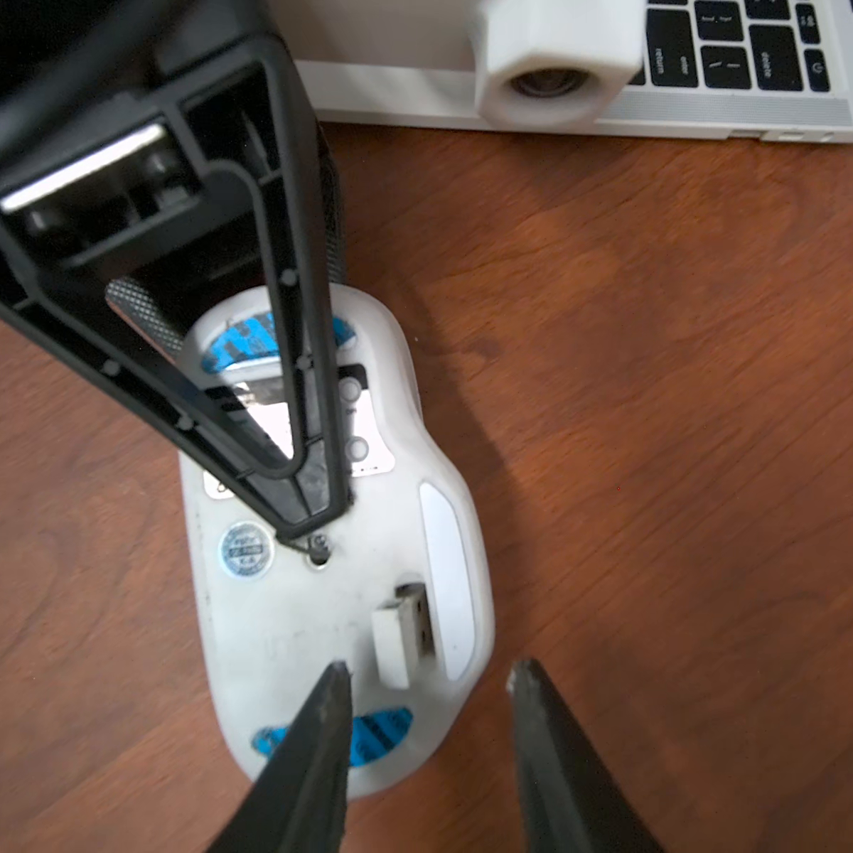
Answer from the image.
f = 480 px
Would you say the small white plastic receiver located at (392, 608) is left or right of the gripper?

Left.

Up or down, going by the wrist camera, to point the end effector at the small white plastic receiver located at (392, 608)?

Up.

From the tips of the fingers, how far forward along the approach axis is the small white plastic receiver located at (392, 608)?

0.3 in.

